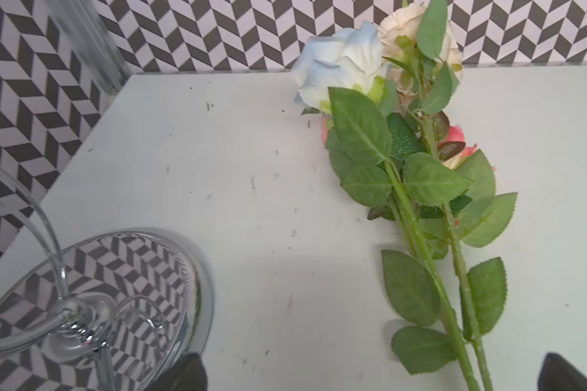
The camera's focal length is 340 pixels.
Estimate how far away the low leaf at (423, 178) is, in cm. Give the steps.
Real size ≈ 4.1 cm
Edges: (404, 166), (454, 197)
Size in pixels = sqrt((454 - 404)^2 + (197 - 166)^2) = 59 px
Depth = focal length * real size / size in pixels = 340 * 4.1 / 59 = 23.6 cm
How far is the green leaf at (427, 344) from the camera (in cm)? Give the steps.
Real size ≈ 3.3 cm
Edges: (400, 361), (444, 334)
Size in pixels = sqrt((444 - 400)^2 + (361 - 334)^2) = 52 px
Depth = focal length * real size / size in pixels = 340 * 3.3 / 52 = 21.6 cm
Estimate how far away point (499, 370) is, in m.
0.221
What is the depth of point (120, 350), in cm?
22.4
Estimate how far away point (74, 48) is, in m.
0.428
